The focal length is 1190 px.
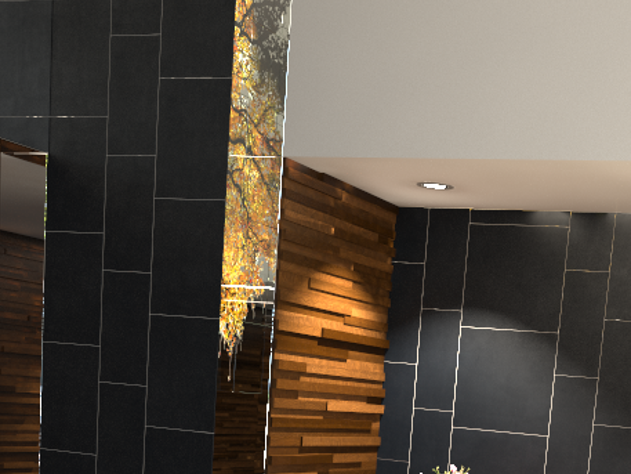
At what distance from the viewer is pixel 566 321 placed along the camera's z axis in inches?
260

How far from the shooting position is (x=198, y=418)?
6099mm

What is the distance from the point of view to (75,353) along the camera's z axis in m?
6.49

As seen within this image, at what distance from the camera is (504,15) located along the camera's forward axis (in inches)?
222

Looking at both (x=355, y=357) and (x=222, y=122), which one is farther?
(x=355, y=357)

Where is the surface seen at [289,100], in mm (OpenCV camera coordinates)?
(-110, -601, 6082)

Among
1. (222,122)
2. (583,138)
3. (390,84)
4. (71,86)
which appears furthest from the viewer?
(71,86)

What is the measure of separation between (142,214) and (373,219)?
1286mm

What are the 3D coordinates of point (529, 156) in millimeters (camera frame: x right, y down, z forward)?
(934, -343, 5489)

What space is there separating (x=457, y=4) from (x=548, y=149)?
77 cm

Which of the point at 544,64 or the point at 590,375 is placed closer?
the point at 544,64

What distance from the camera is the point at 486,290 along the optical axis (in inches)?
270

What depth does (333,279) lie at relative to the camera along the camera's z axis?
650 centimetres

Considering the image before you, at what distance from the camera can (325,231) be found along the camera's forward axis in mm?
6398

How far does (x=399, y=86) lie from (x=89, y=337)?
6.71 ft

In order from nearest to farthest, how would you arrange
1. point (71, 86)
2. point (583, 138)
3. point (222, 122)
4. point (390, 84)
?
point (583, 138), point (390, 84), point (222, 122), point (71, 86)

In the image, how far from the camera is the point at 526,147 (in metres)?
5.50

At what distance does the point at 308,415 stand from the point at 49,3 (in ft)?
7.82

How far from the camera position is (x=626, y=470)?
20.7ft

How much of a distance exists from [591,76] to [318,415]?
2173 mm

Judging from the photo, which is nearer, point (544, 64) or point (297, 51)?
point (544, 64)

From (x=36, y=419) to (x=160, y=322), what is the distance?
93cm

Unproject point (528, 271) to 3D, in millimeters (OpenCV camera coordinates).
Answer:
(1165, 168, 6761)
